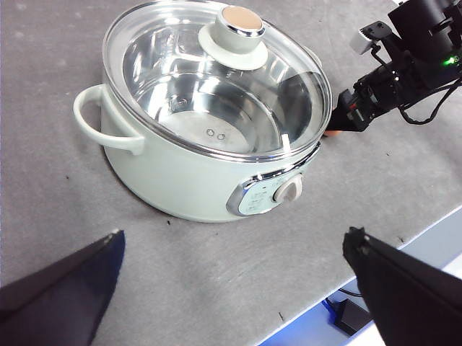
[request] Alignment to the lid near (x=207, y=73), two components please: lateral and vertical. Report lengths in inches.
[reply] Left by 1.5 inches / up by 1.7 inches.
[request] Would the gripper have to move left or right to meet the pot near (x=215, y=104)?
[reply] Left.
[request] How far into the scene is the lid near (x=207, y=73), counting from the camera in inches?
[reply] 17.1 inches.
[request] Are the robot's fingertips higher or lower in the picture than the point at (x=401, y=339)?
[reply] Higher.
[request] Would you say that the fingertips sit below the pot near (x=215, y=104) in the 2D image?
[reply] Yes.
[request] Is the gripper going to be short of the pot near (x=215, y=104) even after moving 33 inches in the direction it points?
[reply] No.
